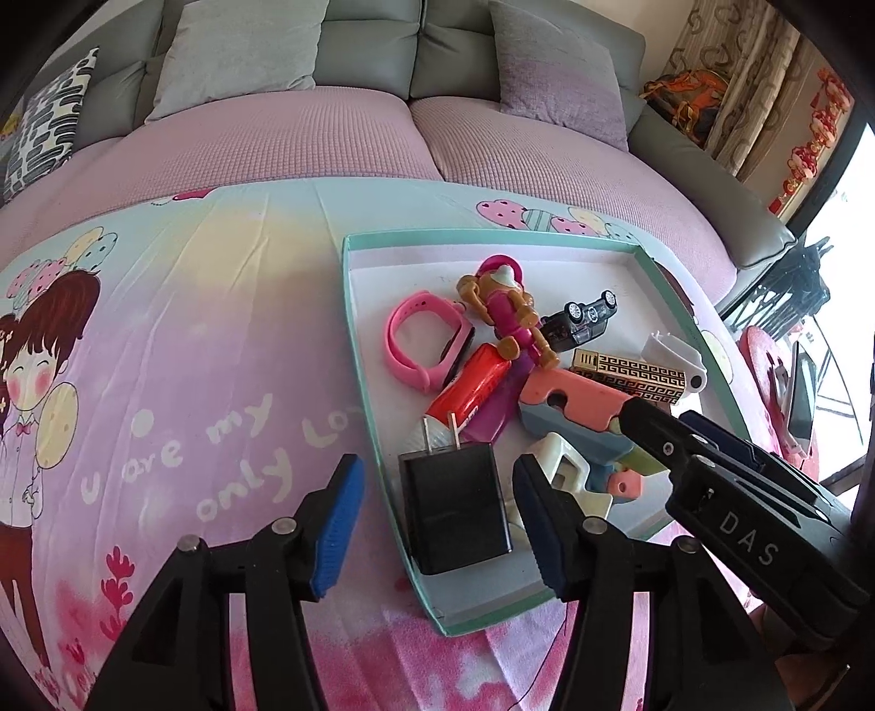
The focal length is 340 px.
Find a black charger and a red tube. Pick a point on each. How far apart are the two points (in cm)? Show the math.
Black charger: pixel (454, 503), depth: about 12.6 cm
Red tube: pixel (471, 383), depth: about 16.7 cm
Gap in the image plane: about 4.8 cm
Depth gap = 16.7 - 12.6 = 4.1 cm
Total distance = sqrt(gap in the image plane^2 + depth gap^2) = sqrt(4.8^2 + 4.1^2) = 6.3 cm
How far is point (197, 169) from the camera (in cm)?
28.0
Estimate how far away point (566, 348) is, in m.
0.21
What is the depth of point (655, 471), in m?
0.14
